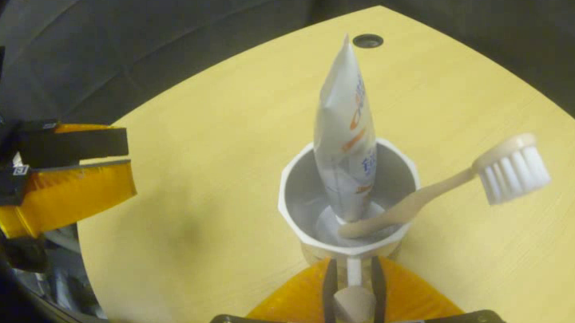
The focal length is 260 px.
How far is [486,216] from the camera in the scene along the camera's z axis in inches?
7.22

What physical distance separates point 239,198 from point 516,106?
1.209 feet

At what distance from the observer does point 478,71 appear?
0.29 m

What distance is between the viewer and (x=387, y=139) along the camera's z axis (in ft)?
0.88

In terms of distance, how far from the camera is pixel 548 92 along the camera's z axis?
0.28m

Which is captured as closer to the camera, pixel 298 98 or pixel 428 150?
pixel 428 150

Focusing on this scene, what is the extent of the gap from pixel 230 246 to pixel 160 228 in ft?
0.34

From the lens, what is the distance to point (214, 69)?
1.534 ft

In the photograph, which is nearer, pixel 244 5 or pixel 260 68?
pixel 260 68

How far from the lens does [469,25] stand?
1.300 ft

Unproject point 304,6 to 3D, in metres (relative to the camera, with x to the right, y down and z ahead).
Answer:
(0.030, -0.619, 0.785)

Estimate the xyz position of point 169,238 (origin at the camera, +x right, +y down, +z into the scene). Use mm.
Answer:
(-142, 98, 273)

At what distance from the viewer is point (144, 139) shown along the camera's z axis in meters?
0.40

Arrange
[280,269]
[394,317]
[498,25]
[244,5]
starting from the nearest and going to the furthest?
[394,317]
[280,269]
[498,25]
[244,5]

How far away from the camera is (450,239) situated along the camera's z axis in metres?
0.18

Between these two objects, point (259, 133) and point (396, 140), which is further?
point (259, 133)

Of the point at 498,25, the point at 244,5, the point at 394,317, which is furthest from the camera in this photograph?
the point at 244,5

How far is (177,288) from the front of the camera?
0.762 ft

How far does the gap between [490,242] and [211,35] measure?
897 mm

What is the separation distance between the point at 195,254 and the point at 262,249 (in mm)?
79

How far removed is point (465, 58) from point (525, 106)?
0.14m

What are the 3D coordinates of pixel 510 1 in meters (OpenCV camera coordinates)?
(0.378, -0.340, 0.258)

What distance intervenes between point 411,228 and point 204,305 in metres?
0.22
